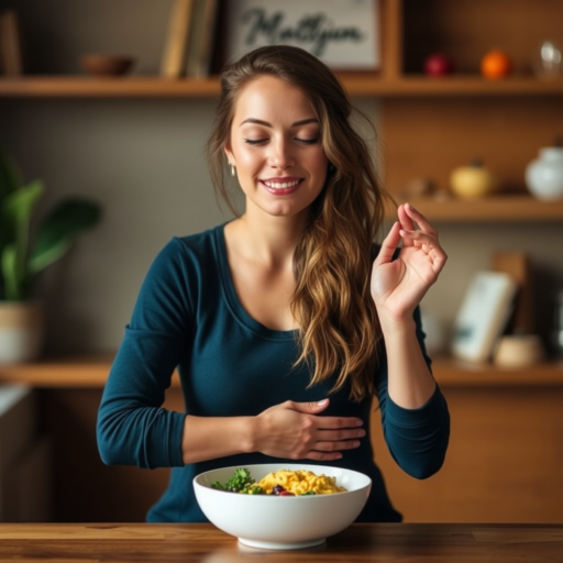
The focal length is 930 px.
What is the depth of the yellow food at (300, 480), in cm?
138.9
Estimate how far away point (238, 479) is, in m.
1.40
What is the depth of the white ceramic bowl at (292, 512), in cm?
130.3
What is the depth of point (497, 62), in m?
3.12
